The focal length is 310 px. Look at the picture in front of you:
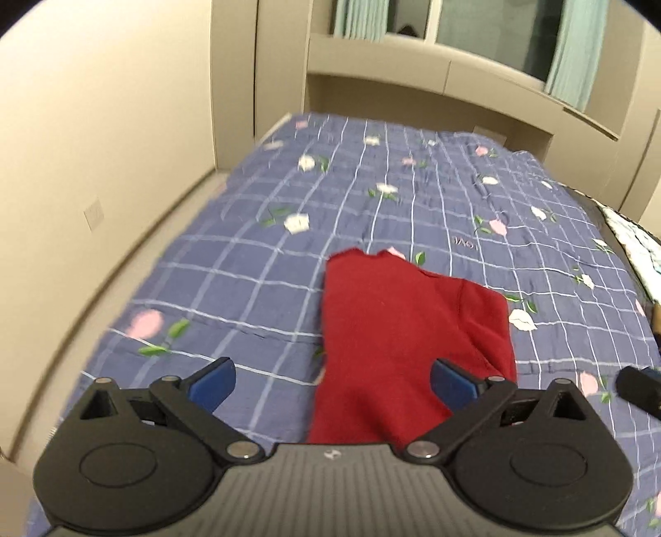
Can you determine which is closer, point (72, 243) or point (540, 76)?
point (72, 243)

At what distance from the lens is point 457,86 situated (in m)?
1.18

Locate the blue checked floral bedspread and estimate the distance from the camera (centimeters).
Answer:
[248,256], 42.6 centimeters

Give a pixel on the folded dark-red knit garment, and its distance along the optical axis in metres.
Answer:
(397, 339), 0.292 metres

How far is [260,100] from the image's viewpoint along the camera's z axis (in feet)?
4.56

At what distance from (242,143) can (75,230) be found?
43.02 inches

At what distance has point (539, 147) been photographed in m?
1.34

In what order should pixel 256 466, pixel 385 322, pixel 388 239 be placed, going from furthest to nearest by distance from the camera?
1. pixel 388 239
2. pixel 385 322
3. pixel 256 466

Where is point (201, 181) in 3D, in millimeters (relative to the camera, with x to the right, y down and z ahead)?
(-768, -612, 1591)

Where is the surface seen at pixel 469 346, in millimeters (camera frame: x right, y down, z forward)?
(137, 59, 284)

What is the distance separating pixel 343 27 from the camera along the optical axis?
52.92 inches

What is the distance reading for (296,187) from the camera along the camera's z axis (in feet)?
1.90

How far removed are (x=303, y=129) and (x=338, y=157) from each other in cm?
24.9

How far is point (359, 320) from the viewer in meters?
0.31

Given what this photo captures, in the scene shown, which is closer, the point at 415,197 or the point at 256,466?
the point at 256,466

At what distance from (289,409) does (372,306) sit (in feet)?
0.45

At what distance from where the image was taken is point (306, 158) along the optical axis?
68.2 cm

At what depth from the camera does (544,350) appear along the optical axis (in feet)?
1.15

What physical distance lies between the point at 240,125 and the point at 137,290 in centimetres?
147.8
